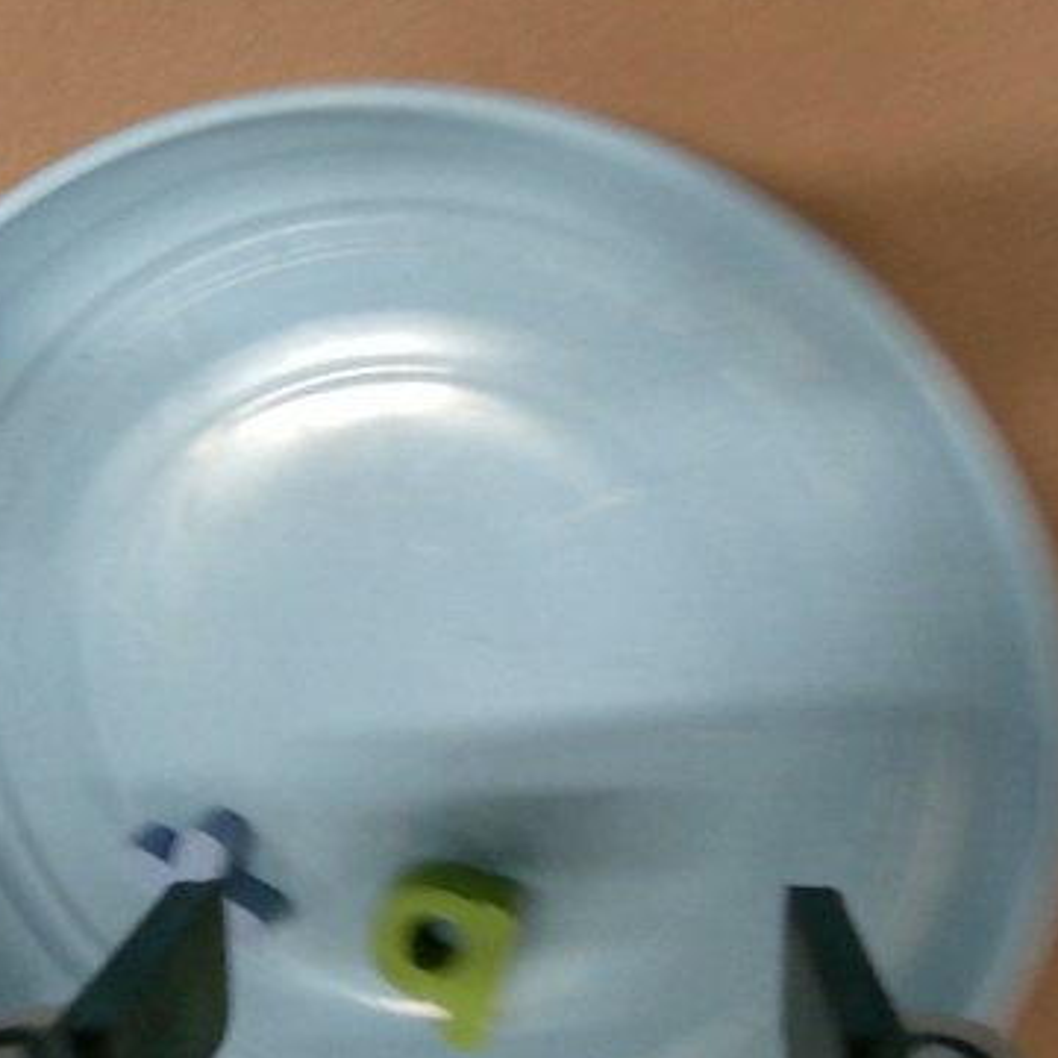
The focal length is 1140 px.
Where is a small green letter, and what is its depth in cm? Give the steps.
Pixel: (451, 918)
Endpoints: (374, 930), (506, 970)
Size in the image = √((506 - 374)² + (970 - 930)²) = 138 px
Actual size ≈ 2.4 cm
Depth = focal length × actual size / size in the image = 1140 × 2.4 / 138 = 19.8 cm
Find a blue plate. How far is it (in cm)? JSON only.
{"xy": [409, 477], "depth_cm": 18.4}
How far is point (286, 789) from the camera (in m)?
0.200
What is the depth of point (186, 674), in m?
0.196
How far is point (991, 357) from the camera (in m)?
0.173
